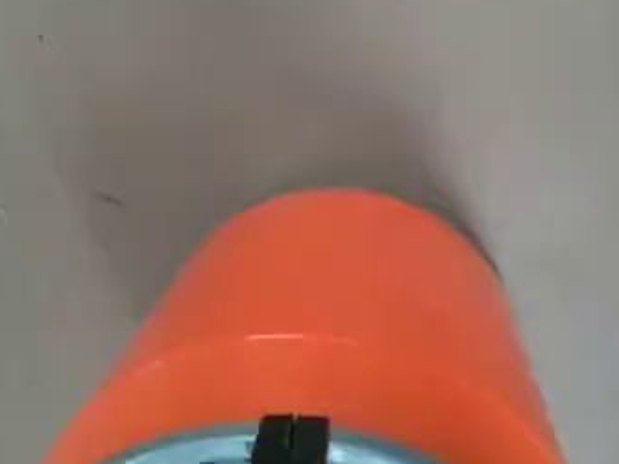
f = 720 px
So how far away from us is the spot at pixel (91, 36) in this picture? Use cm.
It's about 33.0 centimeters away.
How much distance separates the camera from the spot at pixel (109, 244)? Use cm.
The camera is 36.0 centimeters from the spot at pixel (109, 244).
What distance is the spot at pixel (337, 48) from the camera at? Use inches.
That's 12.7 inches.
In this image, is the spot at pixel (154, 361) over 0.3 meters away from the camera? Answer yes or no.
No.
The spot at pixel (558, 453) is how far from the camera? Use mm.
The spot at pixel (558, 453) sits about 179 millimeters away.
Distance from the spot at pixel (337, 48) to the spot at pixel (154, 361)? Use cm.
Straight line: 19.0 centimeters.
